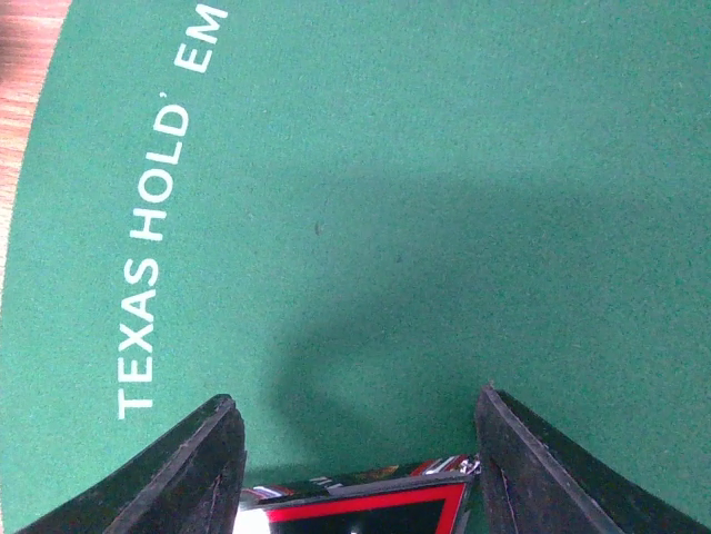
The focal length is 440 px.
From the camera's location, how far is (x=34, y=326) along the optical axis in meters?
0.125

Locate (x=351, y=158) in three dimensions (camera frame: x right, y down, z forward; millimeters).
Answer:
(-1, -27, 108)

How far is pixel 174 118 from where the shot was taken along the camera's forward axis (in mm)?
120

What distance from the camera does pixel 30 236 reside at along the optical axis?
12.8 centimetres

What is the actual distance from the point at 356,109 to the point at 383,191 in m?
0.022

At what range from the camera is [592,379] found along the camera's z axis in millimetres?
92

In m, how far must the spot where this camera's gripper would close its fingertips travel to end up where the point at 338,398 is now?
0.010

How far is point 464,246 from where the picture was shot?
0.327ft

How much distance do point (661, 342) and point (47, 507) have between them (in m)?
0.161

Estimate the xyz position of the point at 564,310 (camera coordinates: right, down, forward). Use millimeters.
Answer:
(45, 9, 94)

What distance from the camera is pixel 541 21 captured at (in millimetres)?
100

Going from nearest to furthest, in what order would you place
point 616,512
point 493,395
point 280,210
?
point 616,512 → point 493,395 → point 280,210

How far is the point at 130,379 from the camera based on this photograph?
117mm

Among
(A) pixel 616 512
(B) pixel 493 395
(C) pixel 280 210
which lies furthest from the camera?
(C) pixel 280 210

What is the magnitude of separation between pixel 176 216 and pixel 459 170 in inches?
2.96

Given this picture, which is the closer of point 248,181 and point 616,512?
point 616,512

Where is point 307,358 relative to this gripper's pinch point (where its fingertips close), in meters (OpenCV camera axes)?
(-0.013, -0.011, 0.011)

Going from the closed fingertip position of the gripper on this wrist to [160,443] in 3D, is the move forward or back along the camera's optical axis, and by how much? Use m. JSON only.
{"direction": "back", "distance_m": 0.026}

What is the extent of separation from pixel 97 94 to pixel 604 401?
15.6cm

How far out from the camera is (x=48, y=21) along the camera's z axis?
0.446 feet

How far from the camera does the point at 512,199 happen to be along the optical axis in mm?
98

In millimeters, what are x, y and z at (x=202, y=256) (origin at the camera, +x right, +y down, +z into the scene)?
(-41, -3, 115)

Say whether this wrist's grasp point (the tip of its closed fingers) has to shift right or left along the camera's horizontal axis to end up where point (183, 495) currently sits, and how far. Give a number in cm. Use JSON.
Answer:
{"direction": "left", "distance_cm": 2.8}

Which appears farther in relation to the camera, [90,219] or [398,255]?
[90,219]

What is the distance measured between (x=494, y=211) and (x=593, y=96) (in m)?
0.033

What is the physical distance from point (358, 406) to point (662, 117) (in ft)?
0.304
